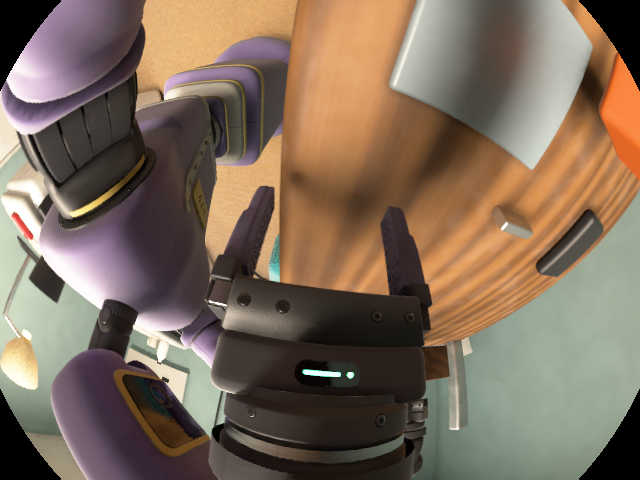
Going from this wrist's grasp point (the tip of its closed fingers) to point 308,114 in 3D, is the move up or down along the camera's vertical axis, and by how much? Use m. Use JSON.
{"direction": "up", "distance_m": 0.054}

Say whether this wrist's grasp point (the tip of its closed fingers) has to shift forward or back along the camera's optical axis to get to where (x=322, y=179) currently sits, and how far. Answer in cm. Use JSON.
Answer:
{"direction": "forward", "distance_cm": 2.1}

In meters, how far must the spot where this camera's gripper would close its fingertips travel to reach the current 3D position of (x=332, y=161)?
0.033

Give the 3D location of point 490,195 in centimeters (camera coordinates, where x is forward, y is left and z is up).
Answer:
(13.9, -14.6, 3.8)

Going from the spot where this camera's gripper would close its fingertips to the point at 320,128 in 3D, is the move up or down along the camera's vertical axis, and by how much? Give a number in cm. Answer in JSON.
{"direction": "up", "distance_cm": 4.8}

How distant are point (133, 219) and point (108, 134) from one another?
6.5 centimetres

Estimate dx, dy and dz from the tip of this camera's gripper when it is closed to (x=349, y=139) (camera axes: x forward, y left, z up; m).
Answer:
(-0.005, -0.012, 0.043)

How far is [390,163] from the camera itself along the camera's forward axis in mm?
133

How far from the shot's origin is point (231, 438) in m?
0.038

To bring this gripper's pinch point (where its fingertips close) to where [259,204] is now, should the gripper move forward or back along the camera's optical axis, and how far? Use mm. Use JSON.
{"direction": "back", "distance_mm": 21}

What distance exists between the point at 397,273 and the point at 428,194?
0.086 metres

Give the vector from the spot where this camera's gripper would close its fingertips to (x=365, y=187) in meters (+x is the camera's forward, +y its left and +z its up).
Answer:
(0.023, -0.027, 0.018)

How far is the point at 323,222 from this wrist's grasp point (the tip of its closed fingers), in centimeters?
5.5

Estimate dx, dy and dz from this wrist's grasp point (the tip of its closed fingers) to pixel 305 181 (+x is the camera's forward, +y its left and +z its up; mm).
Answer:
(23, 17, 22)

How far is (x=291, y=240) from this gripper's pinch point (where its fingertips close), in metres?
0.088

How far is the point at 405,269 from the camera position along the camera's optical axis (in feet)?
0.311

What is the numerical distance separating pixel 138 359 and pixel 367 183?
2.942 meters

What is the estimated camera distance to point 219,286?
0.074 metres

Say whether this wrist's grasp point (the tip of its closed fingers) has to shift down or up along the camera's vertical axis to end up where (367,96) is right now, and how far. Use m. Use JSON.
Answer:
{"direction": "up", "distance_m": 0.061}

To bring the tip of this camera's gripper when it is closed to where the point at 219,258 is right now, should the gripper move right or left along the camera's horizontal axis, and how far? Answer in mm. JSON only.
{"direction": "left", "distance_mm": 48}
